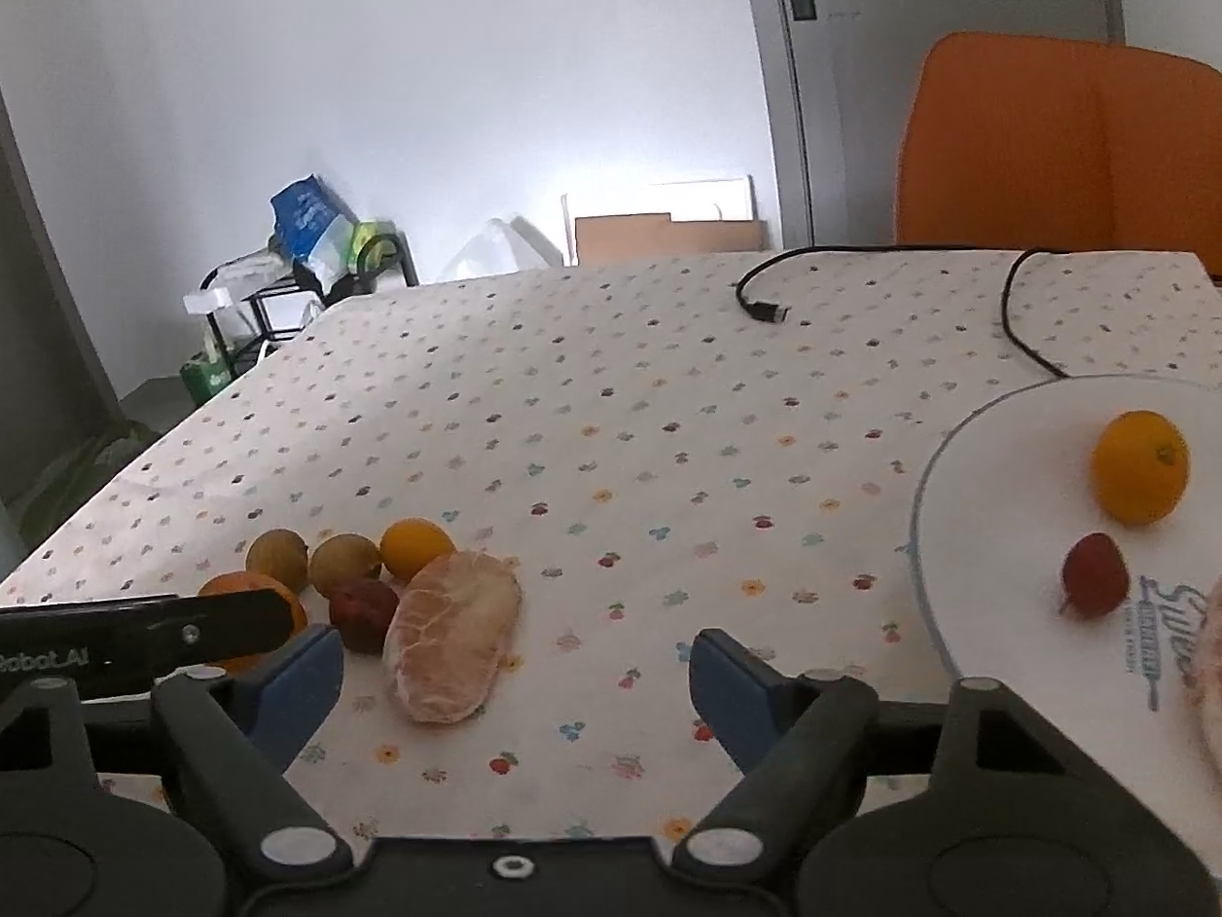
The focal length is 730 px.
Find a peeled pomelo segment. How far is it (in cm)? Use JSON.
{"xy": [457, 613], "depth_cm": 22.5}
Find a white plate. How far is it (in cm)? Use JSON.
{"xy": [1004, 499], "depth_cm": 19.4}
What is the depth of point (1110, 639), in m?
0.15
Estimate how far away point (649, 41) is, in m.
1.40
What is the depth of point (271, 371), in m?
0.50
